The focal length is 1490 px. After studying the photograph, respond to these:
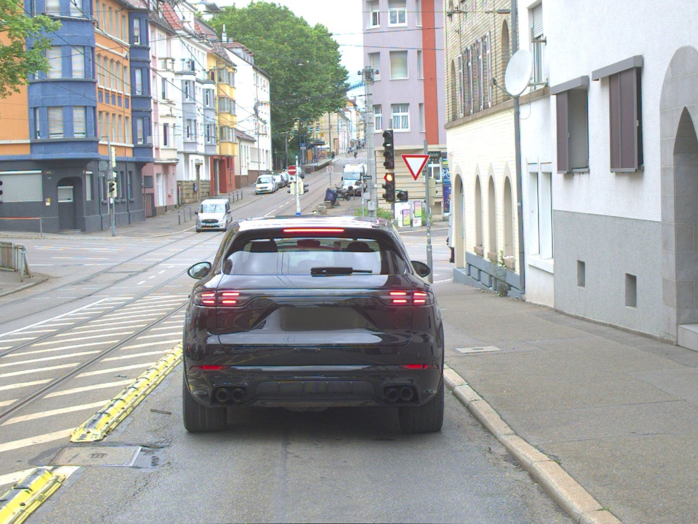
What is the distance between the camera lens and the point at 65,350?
21975 mm

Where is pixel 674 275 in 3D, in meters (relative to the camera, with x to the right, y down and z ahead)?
(3.73, 0.15, 17.21)

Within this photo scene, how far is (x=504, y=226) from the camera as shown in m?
34.4

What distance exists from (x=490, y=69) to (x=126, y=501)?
95.2ft

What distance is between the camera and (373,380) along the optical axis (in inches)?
411

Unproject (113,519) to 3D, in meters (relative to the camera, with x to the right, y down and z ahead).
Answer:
(-1.31, 1.42, 8.27)

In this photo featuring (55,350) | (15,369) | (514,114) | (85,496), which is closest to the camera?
(85,496)

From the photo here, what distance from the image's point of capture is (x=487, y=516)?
8.40 metres

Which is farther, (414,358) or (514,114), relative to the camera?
(514,114)

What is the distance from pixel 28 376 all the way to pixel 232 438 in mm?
7095

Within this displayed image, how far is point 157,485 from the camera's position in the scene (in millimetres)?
9622

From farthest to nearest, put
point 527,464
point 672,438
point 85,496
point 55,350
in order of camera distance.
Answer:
point 55,350 → point 672,438 → point 527,464 → point 85,496

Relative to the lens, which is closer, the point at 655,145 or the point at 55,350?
the point at 655,145

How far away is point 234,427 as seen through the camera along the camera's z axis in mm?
11702

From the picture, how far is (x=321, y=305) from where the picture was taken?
10.4m

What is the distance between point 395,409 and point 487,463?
0.80 m

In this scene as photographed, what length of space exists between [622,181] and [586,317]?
11.1 feet

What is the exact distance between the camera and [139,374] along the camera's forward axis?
17.3 m

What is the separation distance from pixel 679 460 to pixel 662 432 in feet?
4.79

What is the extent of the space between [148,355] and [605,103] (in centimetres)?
728

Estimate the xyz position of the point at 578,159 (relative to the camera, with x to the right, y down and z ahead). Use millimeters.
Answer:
(3470, -1542, 22672)

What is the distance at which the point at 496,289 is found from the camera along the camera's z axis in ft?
117
